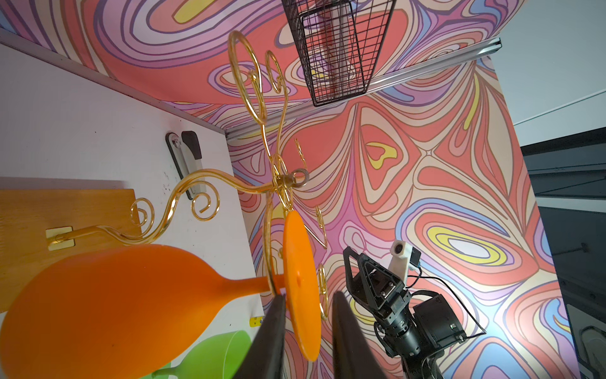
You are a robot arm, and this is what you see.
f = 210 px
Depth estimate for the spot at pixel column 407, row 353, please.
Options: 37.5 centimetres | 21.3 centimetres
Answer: 37.5 centimetres
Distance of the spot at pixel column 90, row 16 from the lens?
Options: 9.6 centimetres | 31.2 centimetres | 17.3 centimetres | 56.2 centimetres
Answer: 31.2 centimetres
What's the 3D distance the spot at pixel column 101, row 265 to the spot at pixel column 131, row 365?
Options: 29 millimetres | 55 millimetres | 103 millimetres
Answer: 55 millimetres
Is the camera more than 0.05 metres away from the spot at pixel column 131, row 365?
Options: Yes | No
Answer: Yes
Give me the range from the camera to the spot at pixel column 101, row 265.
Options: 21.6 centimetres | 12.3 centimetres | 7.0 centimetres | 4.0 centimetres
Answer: 12.3 centimetres
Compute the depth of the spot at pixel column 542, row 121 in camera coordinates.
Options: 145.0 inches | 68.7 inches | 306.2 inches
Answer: 68.7 inches
